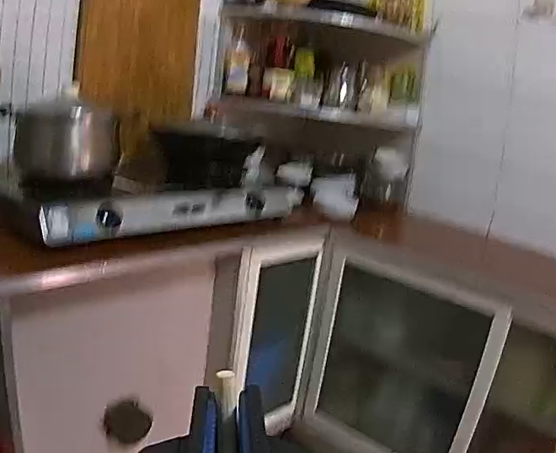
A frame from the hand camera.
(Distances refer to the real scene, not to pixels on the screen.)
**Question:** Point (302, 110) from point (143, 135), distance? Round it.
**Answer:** Taking depth into account, point (302, 110) and point (143, 135) are 0.5 metres apart.

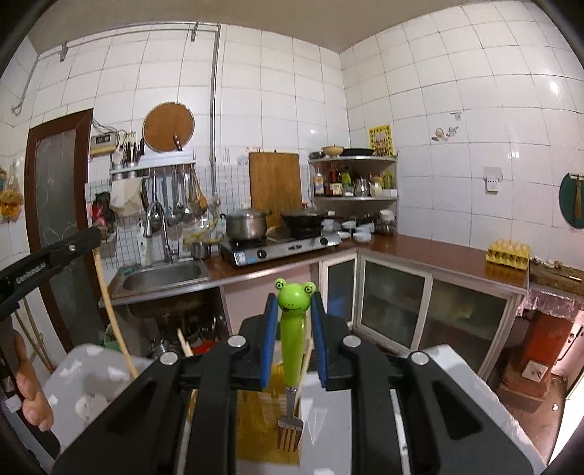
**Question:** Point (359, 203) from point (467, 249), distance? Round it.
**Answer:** Taking depth into account, point (359, 203) and point (467, 249) are 1.1 metres apart.

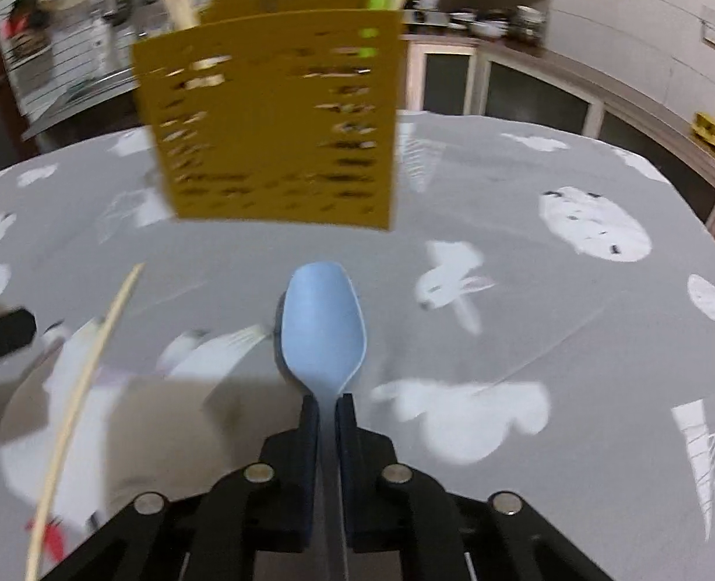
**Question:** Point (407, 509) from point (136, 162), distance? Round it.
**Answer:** Taking depth into account, point (407, 509) and point (136, 162) are 0.4 metres apart.

